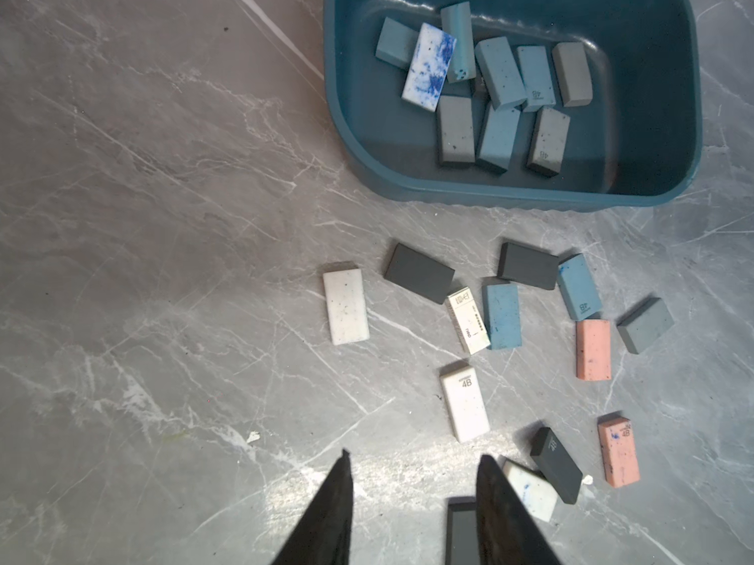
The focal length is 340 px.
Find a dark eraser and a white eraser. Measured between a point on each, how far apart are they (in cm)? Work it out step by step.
Dark eraser: pixel (556, 465), depth ~ 24.3 cm
White eraser: pixel (342, 283), depth ~ 21.9 cm
Difference in the image plane ~ 19.3 cm
Depth difference = 24.3 - 21.9 = 2.4 cm
Straight-line distance = sqrt(difference in the image plane**2 + depth difference**2) = sqrt(19.3**2 + 2.4**2) = 19.4 cm
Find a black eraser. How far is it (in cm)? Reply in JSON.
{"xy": [530, 266], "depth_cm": 25.2}
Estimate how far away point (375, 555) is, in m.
0.224
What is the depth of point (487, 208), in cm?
25.8
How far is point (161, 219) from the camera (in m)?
0.205
